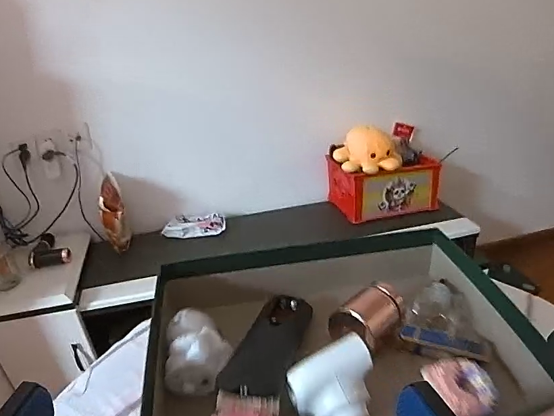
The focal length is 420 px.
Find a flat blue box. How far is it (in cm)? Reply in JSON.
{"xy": [444, 340], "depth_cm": 29.8}
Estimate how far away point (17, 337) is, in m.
1.010
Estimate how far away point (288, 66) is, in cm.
115.5
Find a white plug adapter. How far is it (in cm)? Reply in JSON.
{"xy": [332, 384], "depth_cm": 24.8}
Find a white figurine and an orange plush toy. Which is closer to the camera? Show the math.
White figurine: pixel (194, 357), depth ~ 28.4 cm
Orange plush toy: pixel (369, 147), depth ~ 111.5 cm
Comparison: 28.4 < 111.5
Closer to the camera: white figurine
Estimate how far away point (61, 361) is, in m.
1.065
